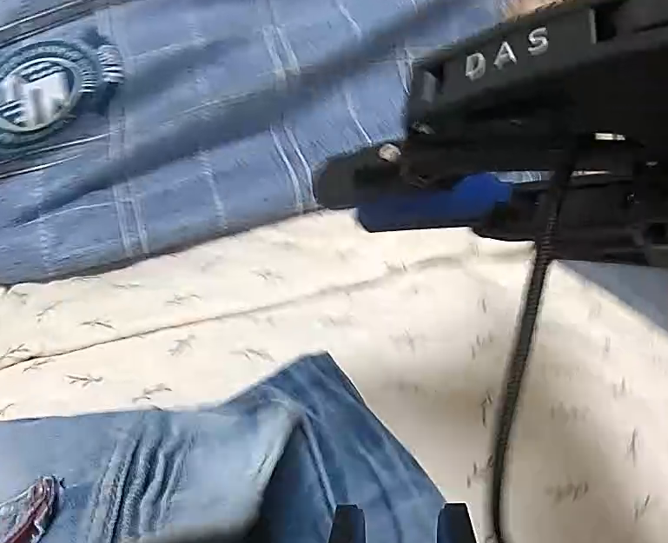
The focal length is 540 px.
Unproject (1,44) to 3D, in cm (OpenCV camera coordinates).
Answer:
(-30.6, -22.5, 39.1)

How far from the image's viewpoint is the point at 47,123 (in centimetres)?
40.2

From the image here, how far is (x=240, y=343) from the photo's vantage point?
1.207 ft

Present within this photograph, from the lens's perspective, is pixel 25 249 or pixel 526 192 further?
pixel 25 249

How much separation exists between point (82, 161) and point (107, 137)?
3.0 centimetres

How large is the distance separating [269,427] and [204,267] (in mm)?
242

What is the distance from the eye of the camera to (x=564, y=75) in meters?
0.09

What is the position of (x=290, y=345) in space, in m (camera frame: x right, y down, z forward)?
(-0.030, 0.050, 0.365)

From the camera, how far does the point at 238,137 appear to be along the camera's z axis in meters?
0.49

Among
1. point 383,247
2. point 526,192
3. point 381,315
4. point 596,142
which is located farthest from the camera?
point 383,247

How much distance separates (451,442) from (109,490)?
19.2 cm

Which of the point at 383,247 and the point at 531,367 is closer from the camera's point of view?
the point at 531,367

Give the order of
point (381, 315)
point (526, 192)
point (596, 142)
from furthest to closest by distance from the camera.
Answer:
point (381, 315) → point (526, 192) → point (596, 142)

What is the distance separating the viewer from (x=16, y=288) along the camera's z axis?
406 mm

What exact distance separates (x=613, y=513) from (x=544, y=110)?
25.3cm

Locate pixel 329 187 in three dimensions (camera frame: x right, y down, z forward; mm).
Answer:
(-2, -29, 179)

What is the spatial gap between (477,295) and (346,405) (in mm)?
185

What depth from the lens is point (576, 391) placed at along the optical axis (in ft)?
1.08

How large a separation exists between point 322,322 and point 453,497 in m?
0.17

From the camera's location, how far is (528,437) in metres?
0.29

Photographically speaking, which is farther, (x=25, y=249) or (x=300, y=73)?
(x=300, y=73)

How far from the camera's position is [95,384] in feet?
1.08

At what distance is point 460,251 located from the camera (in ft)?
1.52
